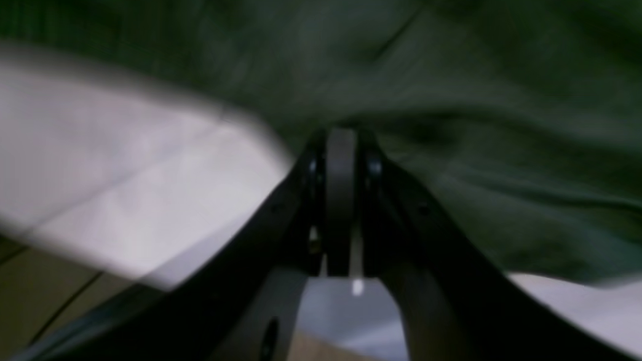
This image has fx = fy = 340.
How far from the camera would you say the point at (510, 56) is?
13.4 centimeters
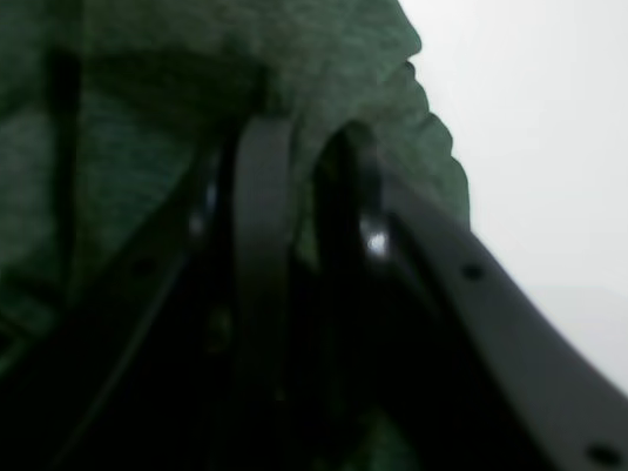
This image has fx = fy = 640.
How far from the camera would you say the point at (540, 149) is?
13.3 centimeters
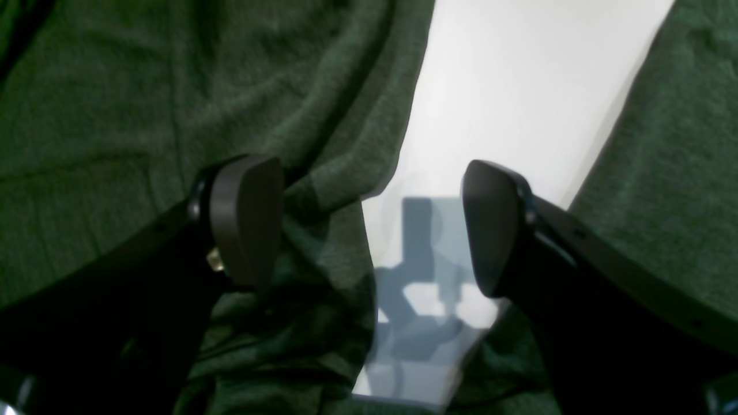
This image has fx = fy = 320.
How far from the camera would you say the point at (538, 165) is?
13.1 centimeters
